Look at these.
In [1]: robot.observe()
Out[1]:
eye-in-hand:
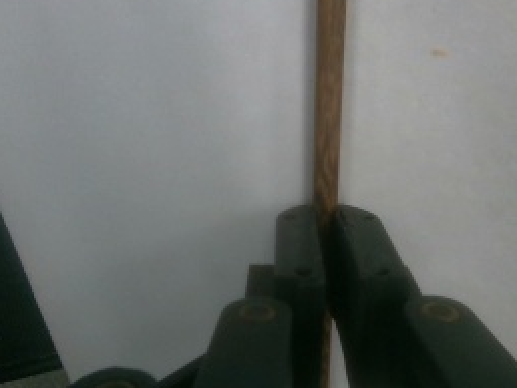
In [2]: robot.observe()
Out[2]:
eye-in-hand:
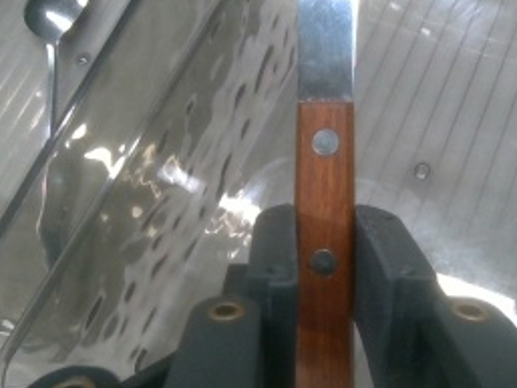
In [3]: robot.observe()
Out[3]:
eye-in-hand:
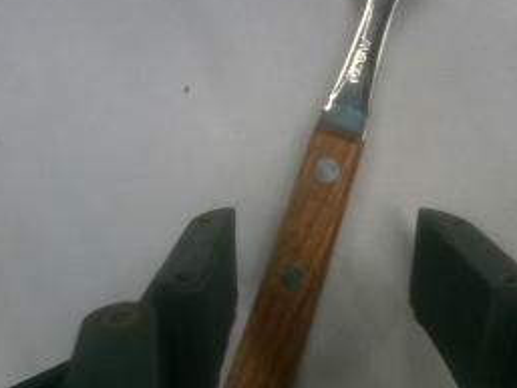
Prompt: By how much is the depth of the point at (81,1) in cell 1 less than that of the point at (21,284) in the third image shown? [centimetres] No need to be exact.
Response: 2 cm.

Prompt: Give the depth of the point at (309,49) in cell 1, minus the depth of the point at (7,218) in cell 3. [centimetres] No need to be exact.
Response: -2 cm.

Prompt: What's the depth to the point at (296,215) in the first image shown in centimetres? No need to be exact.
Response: 10 cm.

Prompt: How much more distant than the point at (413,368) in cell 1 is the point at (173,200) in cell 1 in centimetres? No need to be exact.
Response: 5 cm.

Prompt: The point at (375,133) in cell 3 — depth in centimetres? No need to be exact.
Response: 12 cm.

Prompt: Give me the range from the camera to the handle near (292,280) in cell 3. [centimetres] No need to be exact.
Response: 10 cm.

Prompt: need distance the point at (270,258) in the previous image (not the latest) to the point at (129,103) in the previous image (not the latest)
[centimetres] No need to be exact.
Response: 10 cm.

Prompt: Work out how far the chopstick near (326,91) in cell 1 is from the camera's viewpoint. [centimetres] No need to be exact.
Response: 10 cm.

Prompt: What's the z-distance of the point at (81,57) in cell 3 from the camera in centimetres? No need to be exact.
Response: 13 cm.

